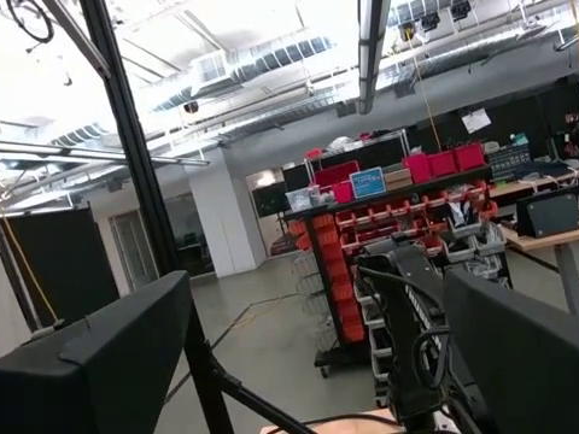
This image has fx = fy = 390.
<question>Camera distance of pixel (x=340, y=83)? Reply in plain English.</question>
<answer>Pixel (x=340, y=83) lies at roughly 18.0 feet from the camera.</answer>
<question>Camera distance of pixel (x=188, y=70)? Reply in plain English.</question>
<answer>Pixel (x=188, y=70) lies at roughly 15.0 feet from the camera.</answer>
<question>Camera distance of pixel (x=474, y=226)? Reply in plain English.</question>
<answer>Pixel (x=474, y=226) lies at roughly 7.8 feet from the camera.</answer>
